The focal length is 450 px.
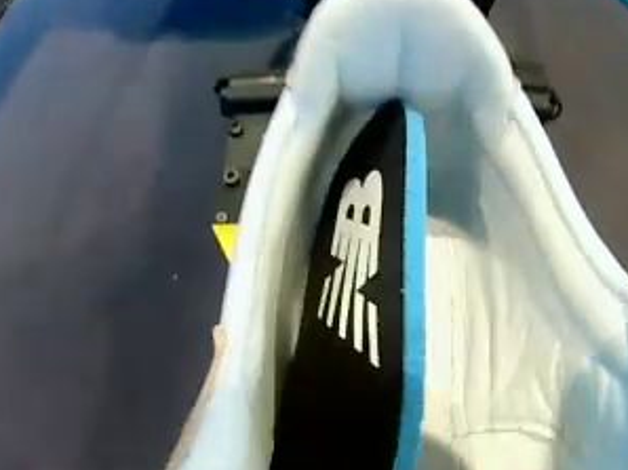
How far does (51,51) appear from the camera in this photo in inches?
13.11

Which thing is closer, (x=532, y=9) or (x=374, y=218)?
(x=374, y=218)

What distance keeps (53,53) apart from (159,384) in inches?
12.98

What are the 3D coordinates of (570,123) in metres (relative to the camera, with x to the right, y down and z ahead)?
(0.139, -0.071, 0.217)

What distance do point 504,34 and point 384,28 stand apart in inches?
8.67

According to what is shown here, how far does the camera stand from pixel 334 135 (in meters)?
0.117

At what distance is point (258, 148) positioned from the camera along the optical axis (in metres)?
0.154

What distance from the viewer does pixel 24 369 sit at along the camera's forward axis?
18.5 centimetres

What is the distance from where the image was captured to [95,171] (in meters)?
0.239

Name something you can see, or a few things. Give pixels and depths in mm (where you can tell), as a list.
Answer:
- insole [355,302]: 100 mm
- white shoe [540,346]

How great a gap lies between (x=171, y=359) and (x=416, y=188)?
131 mm

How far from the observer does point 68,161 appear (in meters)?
0.249

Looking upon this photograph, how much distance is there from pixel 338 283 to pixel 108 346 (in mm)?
132

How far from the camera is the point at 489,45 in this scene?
0.092 meters

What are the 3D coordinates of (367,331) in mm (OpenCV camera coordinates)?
(12, 21, 95)

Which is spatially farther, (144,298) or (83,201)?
(83,201)

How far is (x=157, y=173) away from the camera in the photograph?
0.229 m

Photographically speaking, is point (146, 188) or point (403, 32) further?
point (146, 188)
